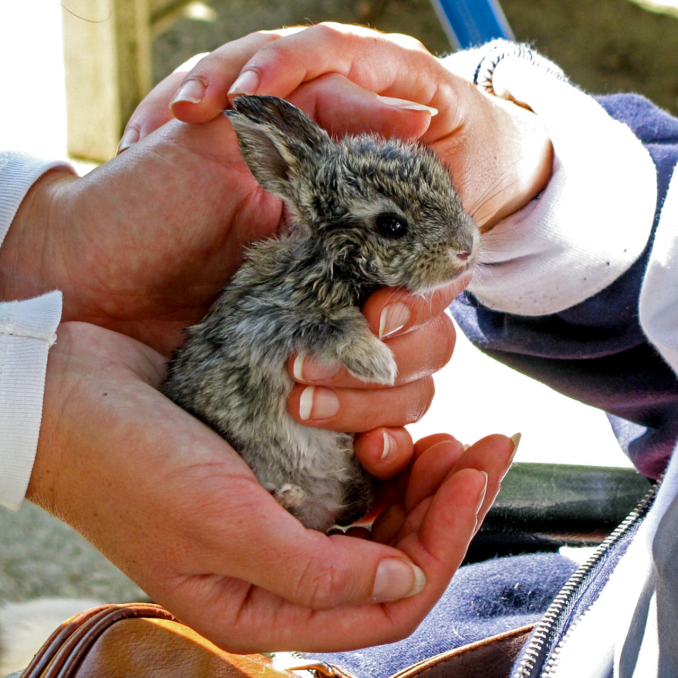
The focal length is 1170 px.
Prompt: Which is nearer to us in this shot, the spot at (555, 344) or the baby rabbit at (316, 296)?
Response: The baby rabbit at (316, 296) is closest.

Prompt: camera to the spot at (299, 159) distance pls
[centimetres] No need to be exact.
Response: Its depth is about 34 centimetres.

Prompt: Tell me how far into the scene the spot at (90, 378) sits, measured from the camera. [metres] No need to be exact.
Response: 0.33 metres from the camera.

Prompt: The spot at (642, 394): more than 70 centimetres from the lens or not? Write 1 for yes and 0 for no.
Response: 0

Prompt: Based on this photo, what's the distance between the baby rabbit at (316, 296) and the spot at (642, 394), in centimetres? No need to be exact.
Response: Somewhere around 14 centimetres.

